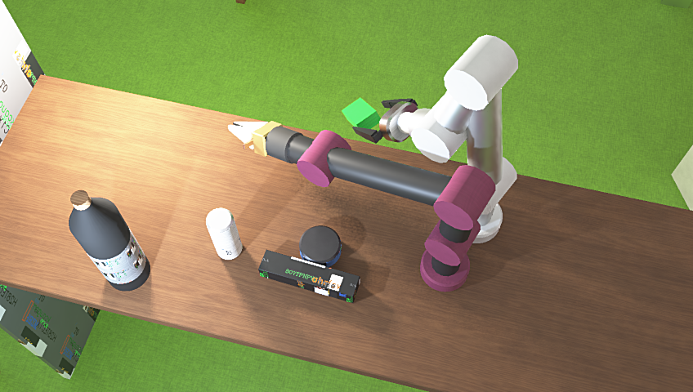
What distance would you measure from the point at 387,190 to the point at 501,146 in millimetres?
216

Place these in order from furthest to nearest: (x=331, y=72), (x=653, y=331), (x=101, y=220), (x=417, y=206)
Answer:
(x=331, y=72)
(x=417, y=206)
(x=653, y=331)
(x=101, y=220)

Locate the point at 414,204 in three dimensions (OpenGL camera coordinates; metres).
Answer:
(0.145, -0.018, -1.589)

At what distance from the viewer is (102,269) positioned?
1.409m

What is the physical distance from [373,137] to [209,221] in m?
0.352

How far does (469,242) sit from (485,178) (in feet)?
0.569

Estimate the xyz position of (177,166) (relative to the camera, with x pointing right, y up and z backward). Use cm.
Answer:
(-37.0, 6.5, -164.2)

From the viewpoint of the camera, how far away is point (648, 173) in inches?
102.40

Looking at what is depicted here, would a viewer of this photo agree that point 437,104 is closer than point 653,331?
Yes

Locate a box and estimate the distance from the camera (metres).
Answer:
(309, 276), 1.472 metres

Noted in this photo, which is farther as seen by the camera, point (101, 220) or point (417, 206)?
point (417, 206)

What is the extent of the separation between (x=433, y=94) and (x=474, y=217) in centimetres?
162.5

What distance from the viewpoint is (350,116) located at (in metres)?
1.559

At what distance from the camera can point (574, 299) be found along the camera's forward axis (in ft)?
4.863

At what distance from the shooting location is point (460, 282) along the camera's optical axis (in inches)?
57.87

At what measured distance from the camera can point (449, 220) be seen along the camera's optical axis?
1246 millimetres

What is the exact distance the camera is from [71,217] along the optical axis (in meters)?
1.293

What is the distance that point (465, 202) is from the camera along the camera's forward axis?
1200 mm
